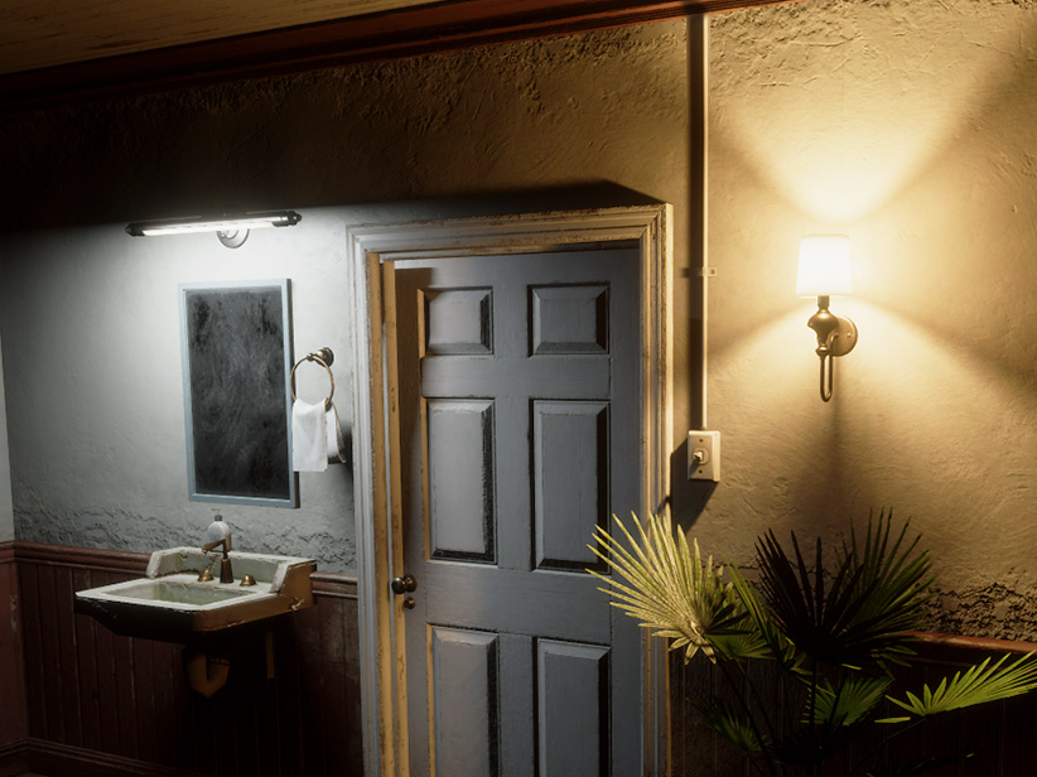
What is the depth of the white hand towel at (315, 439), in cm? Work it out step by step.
Opposite edges: (314, 403), (317, 472)
Physical size: about 21.7 cm
Size in pixels = sqrt((317 - 314)^2 + (472 - 403)^2) = 69 px
Focal length: about 1140 px
Distance = focal length * physical size / size in pixels = 1140 * 21.7 / 69 = 358.5 cm
